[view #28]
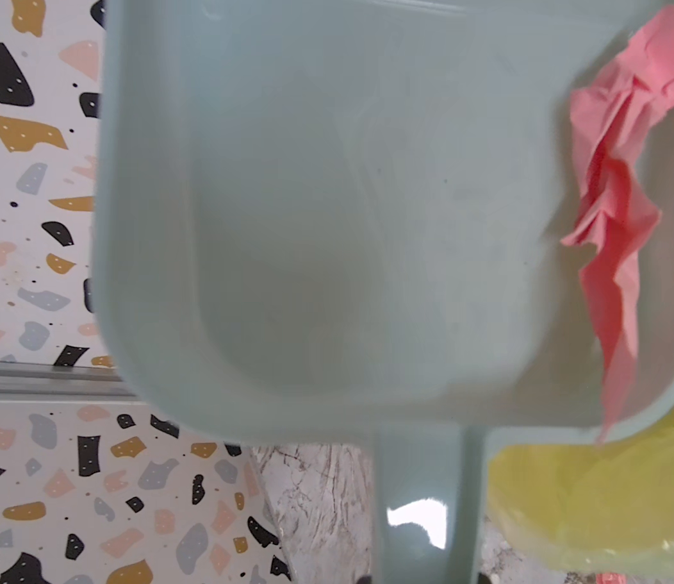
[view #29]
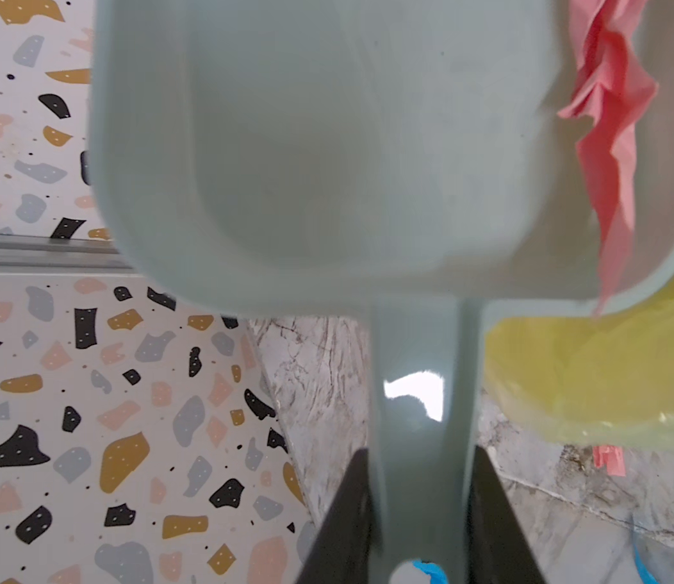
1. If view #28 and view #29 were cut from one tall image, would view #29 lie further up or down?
Down
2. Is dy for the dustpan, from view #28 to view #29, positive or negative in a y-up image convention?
Positive
